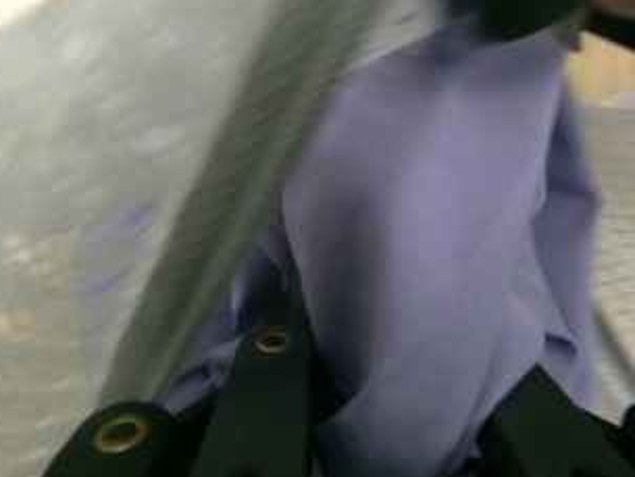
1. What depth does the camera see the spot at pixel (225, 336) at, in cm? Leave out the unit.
10.2
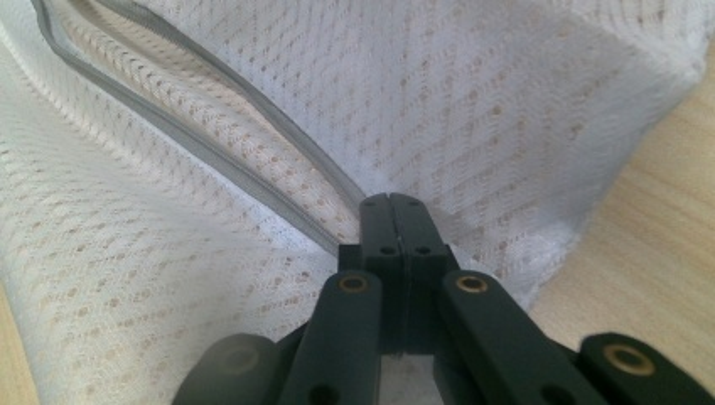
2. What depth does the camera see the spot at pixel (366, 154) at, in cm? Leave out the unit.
13.6
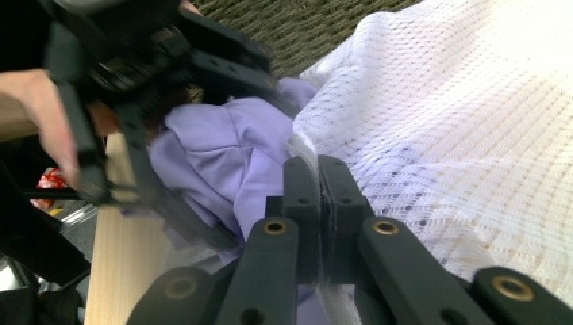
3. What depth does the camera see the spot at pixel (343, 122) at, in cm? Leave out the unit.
16.1
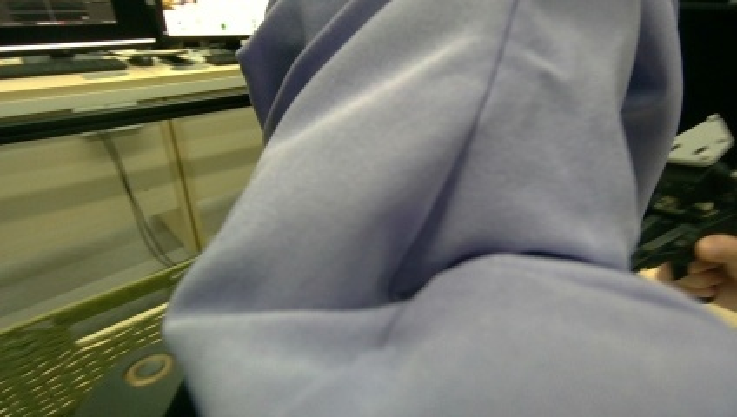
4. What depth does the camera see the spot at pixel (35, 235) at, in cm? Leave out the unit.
113.7
